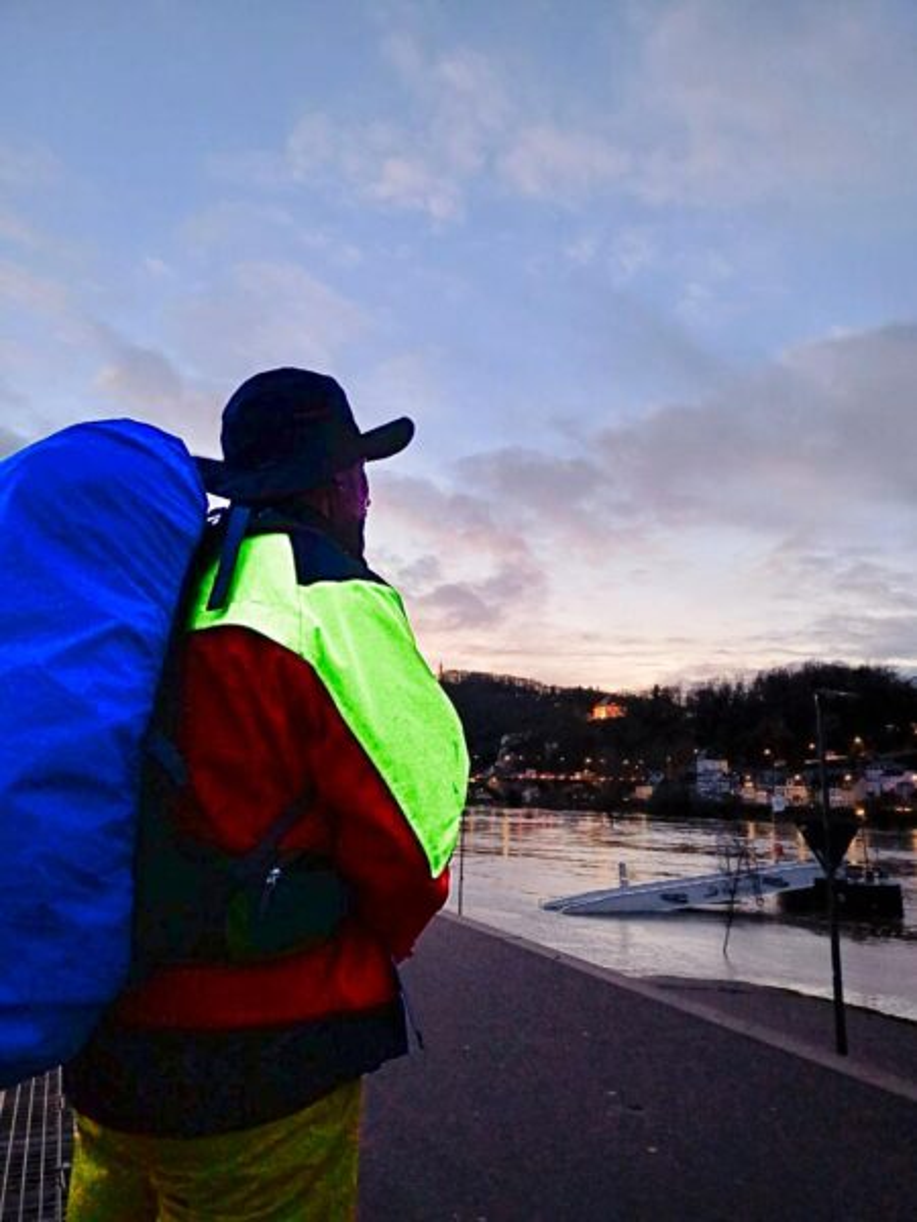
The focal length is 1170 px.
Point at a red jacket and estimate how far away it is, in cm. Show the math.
Location: (345, 823)
Opposite edges: (259, 636), (308, 1019)
Span in the image = √((308 - 259)² + (1019 - 636)²) = 386 px
Physical span ≈ 52.7 cm
Distance from the camera = focal length · physical span / span in the image = 1170 · 52.7 / 386 = 159.7 cm
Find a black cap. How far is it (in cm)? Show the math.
Location: (292, 436)
Opposite edges: (198, 459), (406, 416)
Span in the image = √((406 - 198)² + (459 - 416)²) = 212 px
Physical span ≈ 34.6 cm
Distance from the camera = focal length · physical span / span in the image = 1170 · 34.6 / 212 = 191.0 cm
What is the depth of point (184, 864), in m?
1.593
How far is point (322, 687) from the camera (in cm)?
158.2
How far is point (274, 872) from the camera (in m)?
1.606
